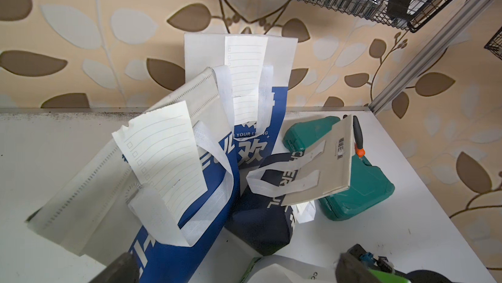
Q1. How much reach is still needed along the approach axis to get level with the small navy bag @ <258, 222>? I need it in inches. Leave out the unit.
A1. 6.9

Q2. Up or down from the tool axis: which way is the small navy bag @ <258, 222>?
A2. down

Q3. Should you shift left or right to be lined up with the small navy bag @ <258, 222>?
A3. right

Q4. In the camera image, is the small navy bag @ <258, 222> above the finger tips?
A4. yes

